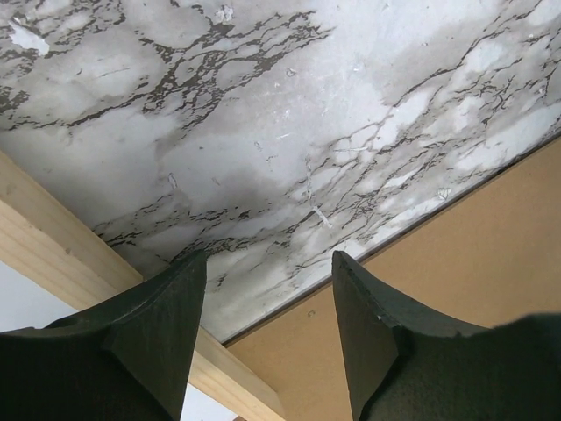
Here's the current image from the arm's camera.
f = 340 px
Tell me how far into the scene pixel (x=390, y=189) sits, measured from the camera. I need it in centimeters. The depth of pixel (x=390, y=189) is 17.6 cm.
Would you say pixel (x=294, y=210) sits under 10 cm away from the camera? No
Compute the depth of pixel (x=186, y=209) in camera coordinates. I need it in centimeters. The camera sees pixel (x=186, y=209) at a depth of 13.7 cm.
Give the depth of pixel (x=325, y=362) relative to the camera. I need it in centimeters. The camera is separated from pixel (x=325, y=362) by 22.5 cm.
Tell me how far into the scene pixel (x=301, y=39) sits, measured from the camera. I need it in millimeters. Looking through the camera, pixel (x=301, y=39) is about 121 mm away.
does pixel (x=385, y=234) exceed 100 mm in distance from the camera Yes
